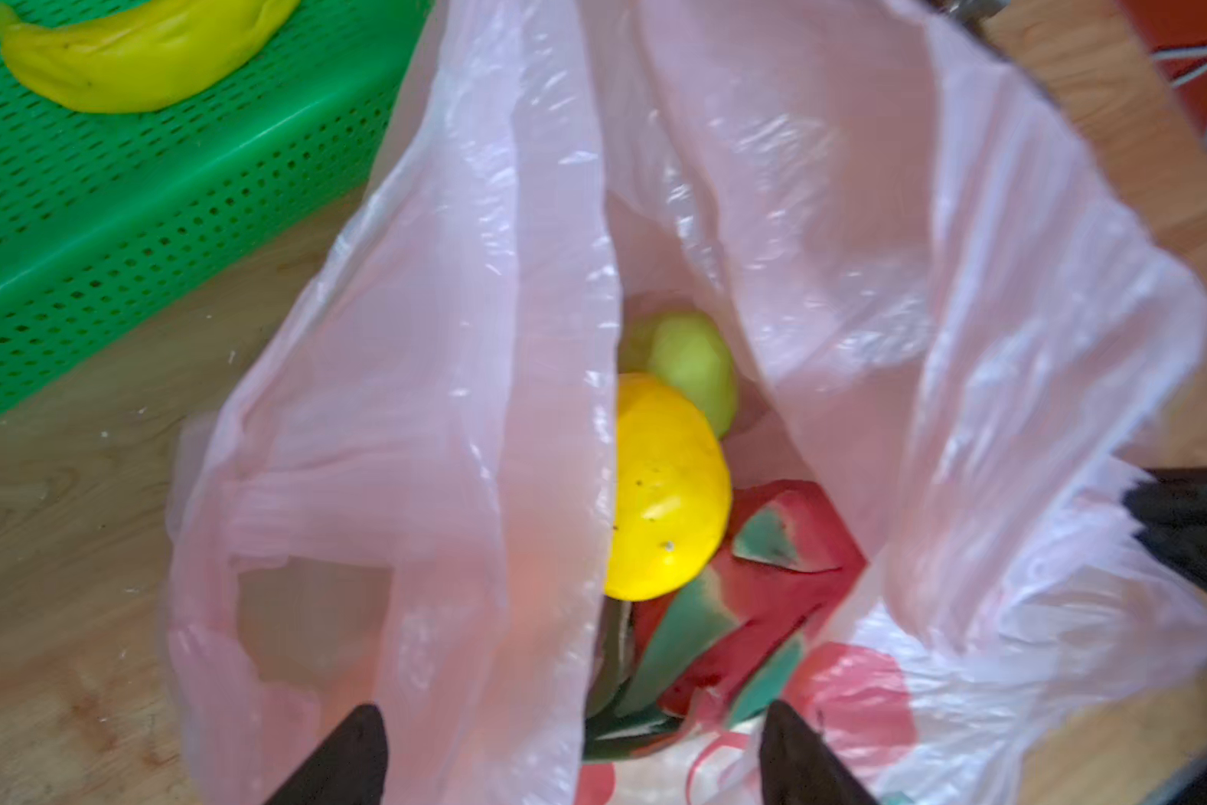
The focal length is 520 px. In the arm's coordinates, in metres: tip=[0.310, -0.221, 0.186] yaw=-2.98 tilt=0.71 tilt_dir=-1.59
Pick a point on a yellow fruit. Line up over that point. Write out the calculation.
Yellow fruit: pixel (666, 486)
Going straight down, the gripper lands at: (515, 627)
Gap right in the picture ≈ 0.043 m
Gap up in the picture ≈ 0.051 m
Picture right, in the arm's axes = (cos(yaw), sin(yaw)) = (cos(-2.98), sin(-2.98)) = (-0.987, -0.161)
Picture up, in the arm's axes = (-sin(yaw), cos(yaw)) = (0.161, -0.987)
Move = gap right × picture right + gap up × picture up = 0.043 × (-0.987, -0.161) + 0.051 × (0.161, -0.987) = (-0.034, -0.057) m
Target = tip + move = (0.310, -0.221) + (-0.034, -0.057) = (0.276, -0.278) m
Length of the move = √((-0.034)² + (-0.057)²) = 0.066 m
Lined up to begin with (within 0.02 m)? 0.066 ≥ 0.02, so no
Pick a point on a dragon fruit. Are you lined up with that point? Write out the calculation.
Dragon fruit: pixel (761, 600)
Going straight down, the gripper lands at: (515, 627)
Gap right in the picture ≈ 0.088 m
Gap up in the picture ≈ 0.015 m
Picture right, in the arm's axes = (cos(yaw), sin(yaw)) = (cos(-2.98), sin(-2.98)) = (-0.987, -0.161)
Picture up, in the arm's axes = (-sin(yaw), cos(yaw)) = (0.161, -0.987)
Move = gap right × picture right + gap up × picture up = 0.088 × (-0.987, -0.161) + 0.015 × (0.161, -0.987) = (-0.084, -0.029) m
Target = tip + move = (0.310, -0.221) + (-0.084, -0.029) = (0.226, -0.250) m
Length of the move = √((-0.084)² + (-0.029)²) = 0.089 m
Lined up (within 0.02 m)? 0.089 ≥ 0.02, so no
